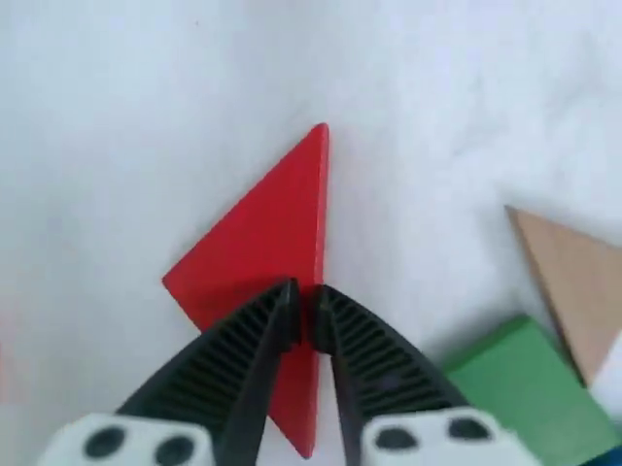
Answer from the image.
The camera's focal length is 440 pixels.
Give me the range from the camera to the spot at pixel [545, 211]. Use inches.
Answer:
4.6 in.
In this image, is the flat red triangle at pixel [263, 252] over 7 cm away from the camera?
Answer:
Yes.
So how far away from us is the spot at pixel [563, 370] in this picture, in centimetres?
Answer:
11.5 cm.
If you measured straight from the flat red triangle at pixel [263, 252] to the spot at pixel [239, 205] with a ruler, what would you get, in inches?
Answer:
0.7 in.
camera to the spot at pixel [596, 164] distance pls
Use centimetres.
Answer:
11.5 cm.
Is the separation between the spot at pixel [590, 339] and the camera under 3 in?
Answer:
No.
